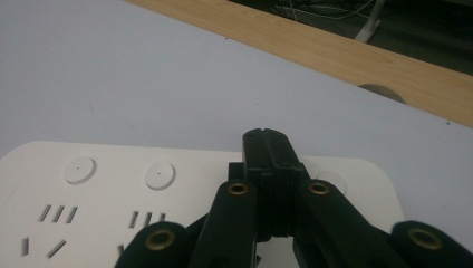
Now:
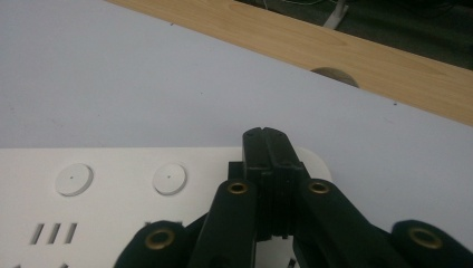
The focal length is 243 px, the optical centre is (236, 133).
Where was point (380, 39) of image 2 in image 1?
[414, 55]
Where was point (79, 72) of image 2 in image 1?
[145, 79]
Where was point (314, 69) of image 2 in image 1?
[361, 85]
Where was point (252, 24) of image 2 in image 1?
[298, 39]
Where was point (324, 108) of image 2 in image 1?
[374, 124]
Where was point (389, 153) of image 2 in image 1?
[444, 171]
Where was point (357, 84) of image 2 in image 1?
[404, 101]
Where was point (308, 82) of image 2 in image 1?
[358, 97]
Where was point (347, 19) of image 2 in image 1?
[378, 34]
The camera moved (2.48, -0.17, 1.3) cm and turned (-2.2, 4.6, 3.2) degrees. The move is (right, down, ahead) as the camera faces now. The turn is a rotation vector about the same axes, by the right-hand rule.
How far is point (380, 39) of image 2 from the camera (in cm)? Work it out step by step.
In image 1: (414, 55)
Lens distortion: small
Without the rotation = (414, 55) rotated by (2.2, -4.6, -3.2) degrees = (383, 40)
Parallax in x = 383 - 380 = 3 px, too small to triangulate
Estimated depth: about 135.4 cm
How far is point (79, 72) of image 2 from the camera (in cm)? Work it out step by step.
In image 1: (145, 79)
Lens distortion: small
Without the rotation = (145, 79) rotated by (2.2, -4.6, -3.2) degrees = (118, 73)
Parallax in x = 118 - 79 = 39 px
Pixels from centre = 118 - 236 = -118 px
Depth = (focal length * move right - pixels from centre * move ahead) / parallax = (243 * 2.48 - (-118) * 1.3) / 39 = (602.64 - (-153.4)) / 39 = 756.04 / 39 = 19.4 cm
